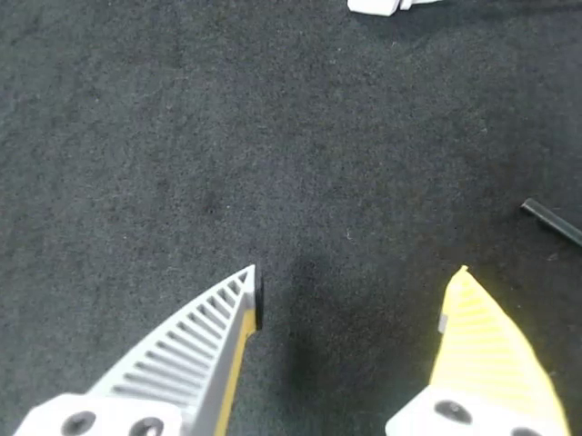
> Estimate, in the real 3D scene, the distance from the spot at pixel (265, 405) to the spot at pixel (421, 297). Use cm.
The spot at pixel (421, 297) lies at a distance from the spot at pixel (265, 405) of about 6.7cm.
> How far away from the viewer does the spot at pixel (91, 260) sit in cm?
In camera coordinates, the spot at pixel (91, 260) has a depth of 15.4cm.
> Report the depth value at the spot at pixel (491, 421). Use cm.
Along the camera's viewing axis, the spot at pixel (491, 421) is 6.7cm out.
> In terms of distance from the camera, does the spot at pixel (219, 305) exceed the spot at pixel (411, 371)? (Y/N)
N
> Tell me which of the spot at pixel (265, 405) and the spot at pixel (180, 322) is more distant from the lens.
Of the spot at pixel (265, 405) and the spot at pixel (180, 322), the camera is farther from the spot at pixel (265, 405).
